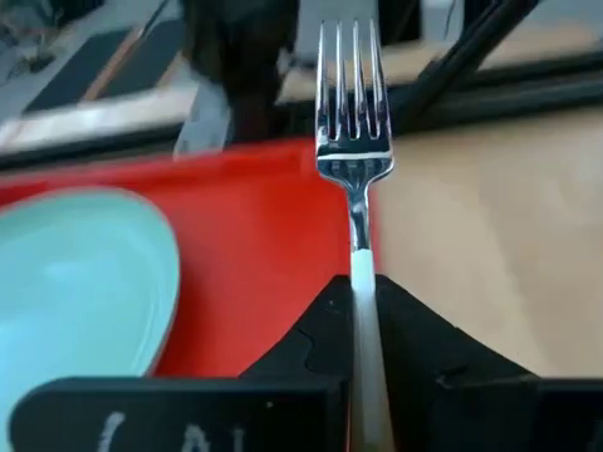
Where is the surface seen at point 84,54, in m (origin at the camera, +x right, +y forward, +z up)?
(-1.726, 3.324, 1.368)

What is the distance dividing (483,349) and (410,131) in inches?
12.56

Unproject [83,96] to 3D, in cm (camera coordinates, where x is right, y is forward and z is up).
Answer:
(-143.7, 275.3, 85.8)

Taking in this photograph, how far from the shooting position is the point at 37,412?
3.7 centimetres

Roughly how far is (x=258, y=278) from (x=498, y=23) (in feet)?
0.846

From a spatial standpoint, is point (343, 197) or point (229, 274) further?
point (343, 197)

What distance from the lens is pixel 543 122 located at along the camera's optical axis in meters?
0.338

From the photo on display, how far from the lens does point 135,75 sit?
2823 mm

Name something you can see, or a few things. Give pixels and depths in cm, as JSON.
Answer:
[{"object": "fork", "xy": [357, 126], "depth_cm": 12.7}]

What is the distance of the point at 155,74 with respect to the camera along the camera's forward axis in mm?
2756

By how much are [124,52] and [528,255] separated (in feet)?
11.609

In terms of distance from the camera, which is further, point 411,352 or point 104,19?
point 104,19

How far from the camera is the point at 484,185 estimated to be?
0.997 ft

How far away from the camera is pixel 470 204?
29.4 centimetres

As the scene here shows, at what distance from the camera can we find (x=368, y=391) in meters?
0.082

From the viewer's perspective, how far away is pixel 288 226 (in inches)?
12.48

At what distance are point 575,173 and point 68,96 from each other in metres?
3.184

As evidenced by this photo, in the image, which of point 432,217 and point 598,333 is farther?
point 432,217
